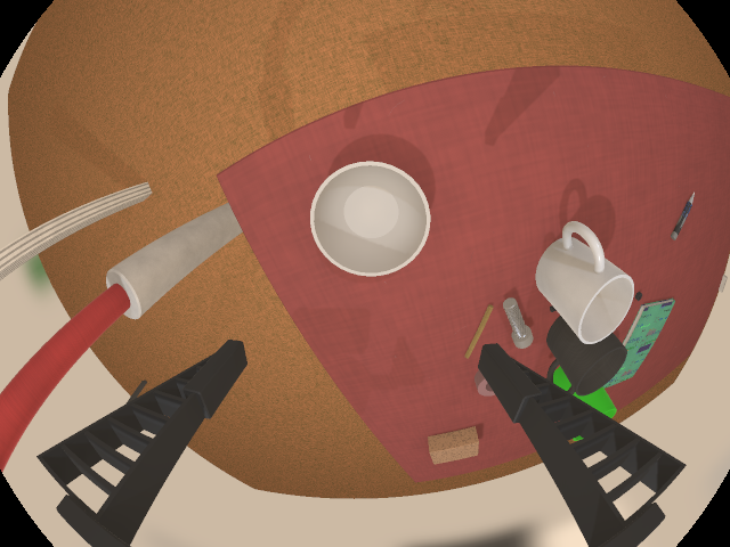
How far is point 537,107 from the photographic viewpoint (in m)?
0.16

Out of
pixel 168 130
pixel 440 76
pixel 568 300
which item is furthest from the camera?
pixel 168 130

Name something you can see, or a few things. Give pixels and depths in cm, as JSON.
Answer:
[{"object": "bowl", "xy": [370, 219], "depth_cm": 21.8}, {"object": "box", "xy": [453, 446], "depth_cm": 36.0}, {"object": "book", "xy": [642, 337], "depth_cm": 26.5}, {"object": "mug", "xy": [582, 282], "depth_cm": 16.4}, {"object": "bolt", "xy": [517, 324], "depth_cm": 24.4}]

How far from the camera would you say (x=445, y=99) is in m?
0.17

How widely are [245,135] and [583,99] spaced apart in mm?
1184

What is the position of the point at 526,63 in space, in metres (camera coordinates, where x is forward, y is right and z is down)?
(0.706, 0.713, -0.930)

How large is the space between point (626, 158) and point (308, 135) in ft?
1.13

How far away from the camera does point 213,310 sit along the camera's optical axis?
1.42 metres

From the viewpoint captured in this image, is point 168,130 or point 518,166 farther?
point 168,130

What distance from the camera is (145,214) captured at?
1.14 meters

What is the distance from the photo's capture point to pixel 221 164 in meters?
1.01

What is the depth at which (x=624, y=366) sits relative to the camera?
0.30 metres

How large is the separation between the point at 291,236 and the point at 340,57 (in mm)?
1008

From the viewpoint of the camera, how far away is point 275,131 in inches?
37.19

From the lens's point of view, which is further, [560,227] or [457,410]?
[457,410]

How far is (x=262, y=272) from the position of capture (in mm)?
1271

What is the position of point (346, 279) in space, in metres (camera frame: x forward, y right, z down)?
(0.252, -0.018, 0.006)

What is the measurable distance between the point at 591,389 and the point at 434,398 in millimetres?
225
